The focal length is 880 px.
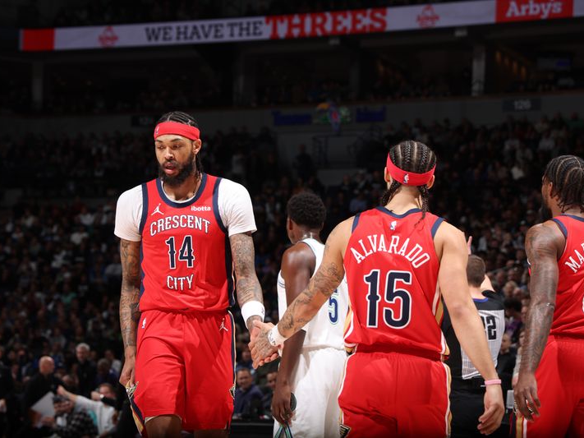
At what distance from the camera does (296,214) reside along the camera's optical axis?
231 inches

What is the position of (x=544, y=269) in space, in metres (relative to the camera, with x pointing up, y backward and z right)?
(-0.27, -4.70, 1.34)

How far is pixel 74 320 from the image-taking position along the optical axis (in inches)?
687

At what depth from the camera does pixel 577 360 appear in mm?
4623

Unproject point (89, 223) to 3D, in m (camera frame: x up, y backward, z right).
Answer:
(-0.11, -22.87, -5.26)

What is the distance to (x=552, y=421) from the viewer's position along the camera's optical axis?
4558 mm

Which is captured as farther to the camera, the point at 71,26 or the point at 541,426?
the point at 71,26

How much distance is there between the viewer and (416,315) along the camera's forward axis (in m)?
4.00

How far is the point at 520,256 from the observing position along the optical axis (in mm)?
13700

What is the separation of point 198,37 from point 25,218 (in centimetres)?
732

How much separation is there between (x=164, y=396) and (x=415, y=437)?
5.08 ft

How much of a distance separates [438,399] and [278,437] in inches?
76.4

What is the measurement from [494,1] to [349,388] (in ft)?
66.8

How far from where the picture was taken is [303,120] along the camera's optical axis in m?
26.6

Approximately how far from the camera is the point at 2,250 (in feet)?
73.5

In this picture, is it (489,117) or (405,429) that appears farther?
(489,117)

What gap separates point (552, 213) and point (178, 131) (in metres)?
2.23

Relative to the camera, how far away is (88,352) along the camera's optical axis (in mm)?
14198

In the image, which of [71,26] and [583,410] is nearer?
[583,410]

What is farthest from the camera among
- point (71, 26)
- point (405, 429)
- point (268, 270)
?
point (71, 26)

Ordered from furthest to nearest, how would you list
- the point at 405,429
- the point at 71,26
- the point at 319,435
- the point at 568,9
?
the point at 71,26
the point at 568,9
the point at 319,435
the point at 405,429

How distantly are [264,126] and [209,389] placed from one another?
73.0 feet

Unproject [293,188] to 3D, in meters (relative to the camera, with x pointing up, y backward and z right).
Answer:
(0.75, -21.85, 0.04)
